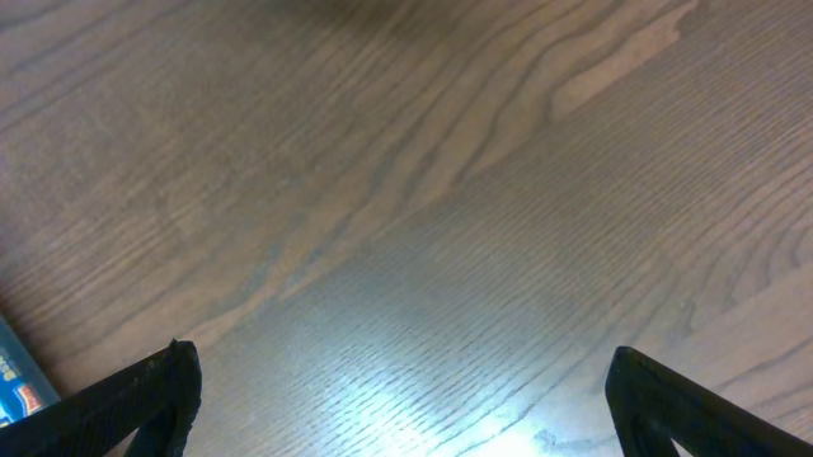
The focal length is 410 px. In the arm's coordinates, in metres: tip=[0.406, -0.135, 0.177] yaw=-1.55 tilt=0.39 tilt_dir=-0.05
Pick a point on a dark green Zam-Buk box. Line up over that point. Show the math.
Dark green Zam-Buk box: at (27, 391)
Where the gripper would land: (396, 266)
Gap right in the image ≈ -0.240 m
Gap up in the image ≈ -0.080 m
Image right, in the arm's axes = (cos(yaw), sin(yaw)) = (cos(-1.55), sin(-1.55)) = (0.021, -1.000)
Image up, in the arm's axes = (-sin(yaw), cos(yaw)) = (1.000, 0.021)
Move = gap right × image right + gap up × image up = -0.240 × (0.021, -1.000) + (-0.080) × (1.000, 0.021) = (-0.085, 0.238) m
Goal = tip + move = (0.406, -0.135) + (-0.085, 0.238) = (0.321, 0.103) m
Length of the move = √((-0.085)² + 0.238²) = 0.253 m
Lined up before moving (within 0.02 m)? 0.253 ≥ 0.02, so no
